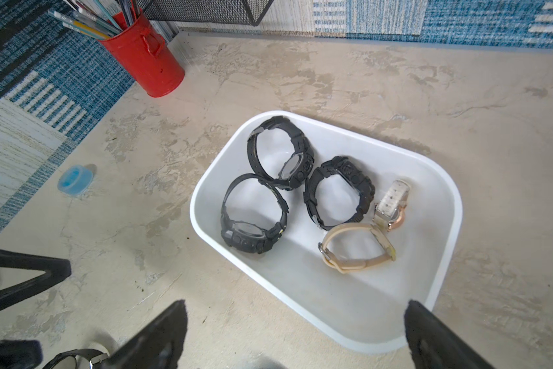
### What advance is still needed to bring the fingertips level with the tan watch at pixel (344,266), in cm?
11 cm

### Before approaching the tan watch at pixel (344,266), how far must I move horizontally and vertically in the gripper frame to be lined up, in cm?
right 5 cm and down 8 cm

